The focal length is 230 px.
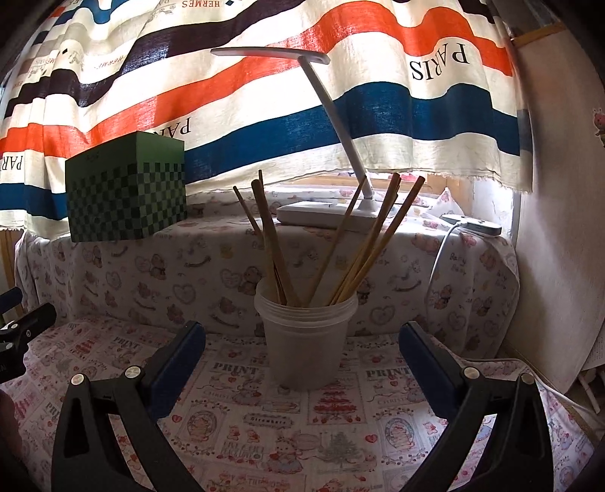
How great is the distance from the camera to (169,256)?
0.261 meters

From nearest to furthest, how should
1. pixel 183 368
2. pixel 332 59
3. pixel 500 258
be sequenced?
pixel 183 368 < pixel 332 59 < pixel 500 258

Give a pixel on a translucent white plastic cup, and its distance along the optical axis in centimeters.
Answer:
(305,341), 18.4 centimeters

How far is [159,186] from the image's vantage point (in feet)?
0.846

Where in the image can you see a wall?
(560, 227)

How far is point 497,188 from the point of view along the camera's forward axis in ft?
0.943

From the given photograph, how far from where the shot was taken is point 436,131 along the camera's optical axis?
0.820 feet

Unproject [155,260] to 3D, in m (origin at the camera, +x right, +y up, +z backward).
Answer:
(-0.194, -0.007, -0.261)

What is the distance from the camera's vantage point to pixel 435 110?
9.35 inches

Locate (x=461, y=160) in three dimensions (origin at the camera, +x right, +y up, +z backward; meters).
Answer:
(0.187, 0.111, -0.209)

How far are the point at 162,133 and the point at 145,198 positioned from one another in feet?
0.673

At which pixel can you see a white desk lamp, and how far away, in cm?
(325, 216), 25.9 cm

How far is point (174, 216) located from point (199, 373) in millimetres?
226

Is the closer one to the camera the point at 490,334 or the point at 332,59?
the point at 332,59

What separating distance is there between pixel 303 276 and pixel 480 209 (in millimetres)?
350

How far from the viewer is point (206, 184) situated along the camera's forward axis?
1.147 feet

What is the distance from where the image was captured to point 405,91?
0.670 feet

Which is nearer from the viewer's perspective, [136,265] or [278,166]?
[136,265]

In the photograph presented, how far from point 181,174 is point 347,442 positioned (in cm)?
40.7

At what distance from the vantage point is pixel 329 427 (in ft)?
0.536
